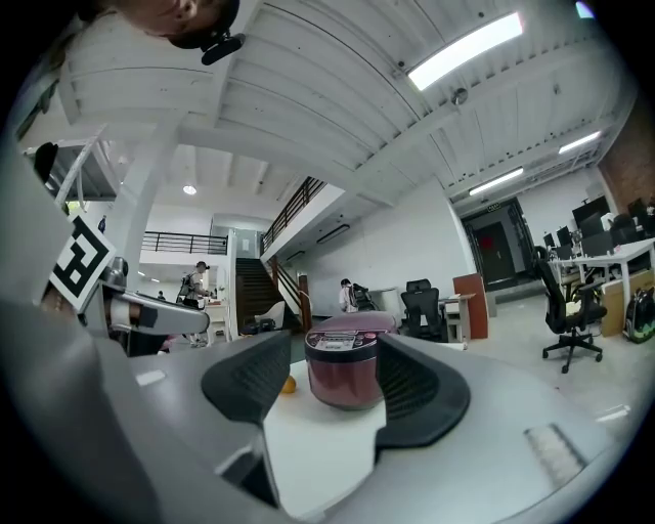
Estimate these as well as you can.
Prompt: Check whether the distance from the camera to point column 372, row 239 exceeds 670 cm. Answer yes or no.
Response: no

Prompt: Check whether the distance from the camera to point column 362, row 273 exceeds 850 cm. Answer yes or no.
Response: no

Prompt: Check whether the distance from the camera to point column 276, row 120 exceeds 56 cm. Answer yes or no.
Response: yes

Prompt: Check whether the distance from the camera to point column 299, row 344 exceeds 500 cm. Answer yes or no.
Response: no

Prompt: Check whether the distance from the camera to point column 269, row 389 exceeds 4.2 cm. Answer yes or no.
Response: yes

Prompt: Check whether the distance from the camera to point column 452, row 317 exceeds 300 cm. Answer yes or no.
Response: no

